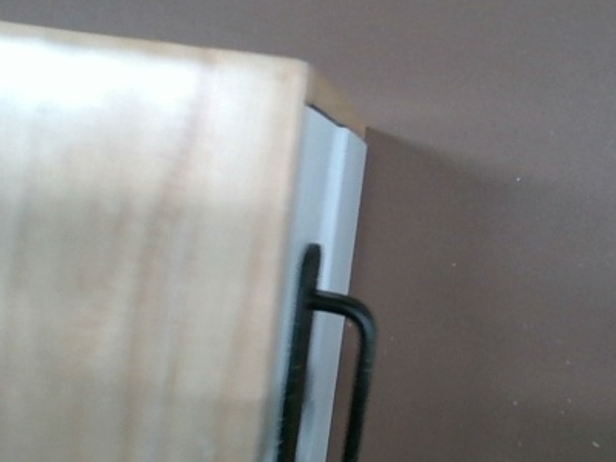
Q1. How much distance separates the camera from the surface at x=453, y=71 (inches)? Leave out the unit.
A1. 15.5

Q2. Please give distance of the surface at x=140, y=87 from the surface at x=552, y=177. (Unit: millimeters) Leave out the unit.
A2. 274

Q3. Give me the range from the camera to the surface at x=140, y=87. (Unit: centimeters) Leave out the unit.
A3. 21.5

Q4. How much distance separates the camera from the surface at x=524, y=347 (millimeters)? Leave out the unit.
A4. 391

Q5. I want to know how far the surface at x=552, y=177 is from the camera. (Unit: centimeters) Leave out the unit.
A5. 38.3

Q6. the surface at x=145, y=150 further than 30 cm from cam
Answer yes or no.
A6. No.

